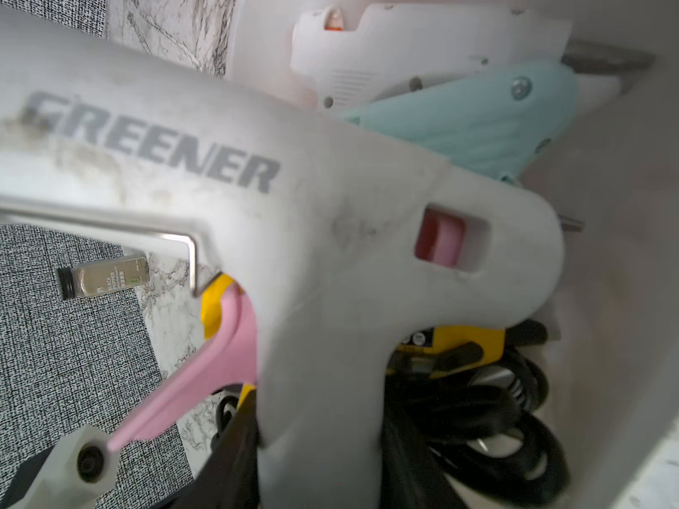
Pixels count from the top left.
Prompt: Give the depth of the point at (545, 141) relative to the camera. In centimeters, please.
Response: 8.2

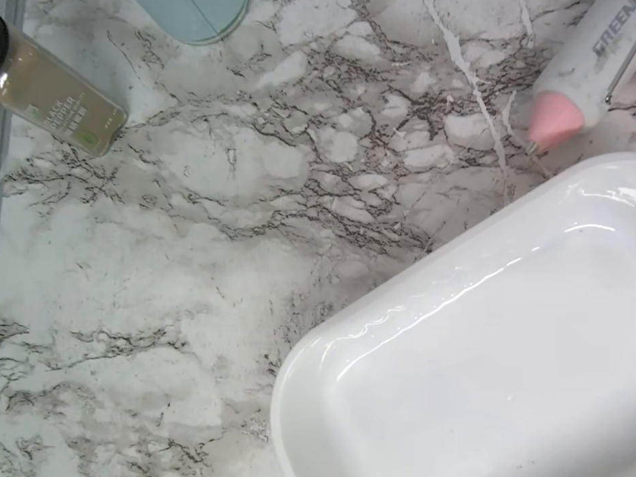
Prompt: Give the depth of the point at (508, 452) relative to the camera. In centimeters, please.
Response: 24.3

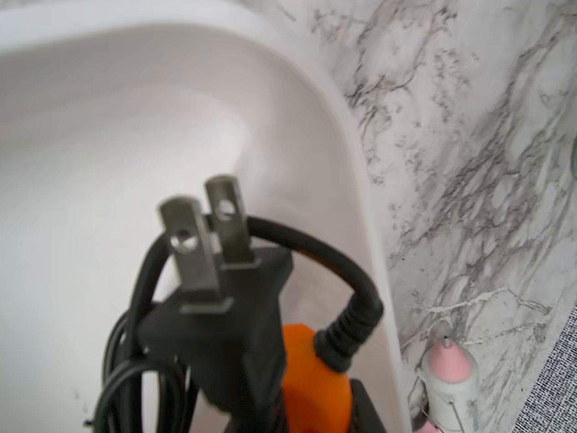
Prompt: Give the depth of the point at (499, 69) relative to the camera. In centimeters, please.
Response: 22.0

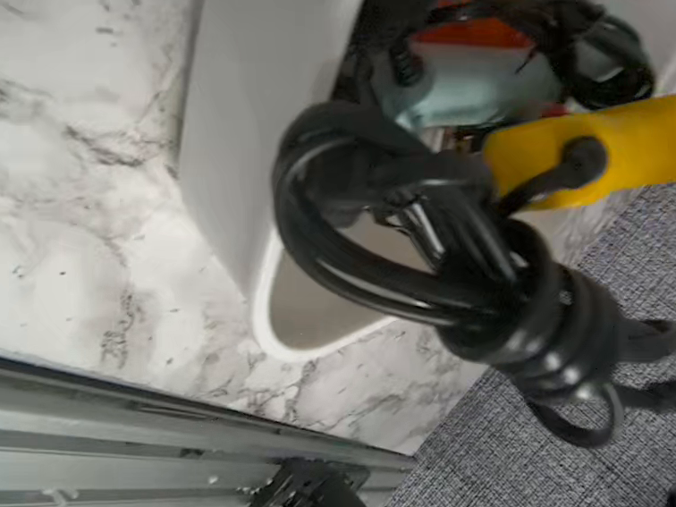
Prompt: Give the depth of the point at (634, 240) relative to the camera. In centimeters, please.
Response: 79.2

